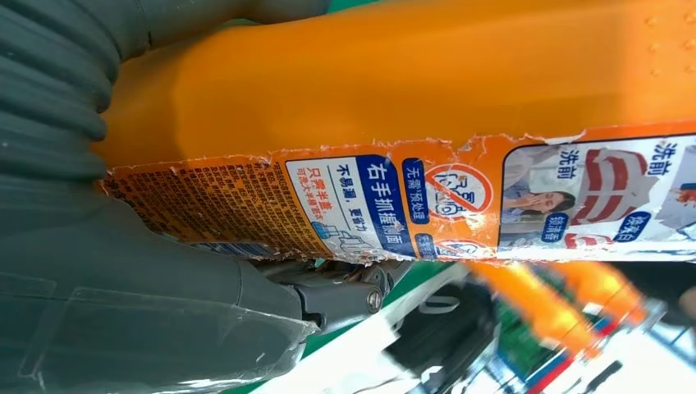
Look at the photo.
Question: What's the camera's distance to the spot at (x=480, y=353)? Reply in plain English.
Answer: Maybe 734 mm.

Question: Guess how far the spot at (x=431, y=279) is from the lens. Reply in plain English.
Answer: Close to 749 mm.

Question: Please report the distance between the lens and the spot at (x=384, y=318). Reply in plain English.
Answer: Estimated at 723 mm.

Question: What distance separates the spot at (x=431, y=279) from the spot at (x=480, y=353)? Reply in plain English.
Answer: Looks like 183 mm.

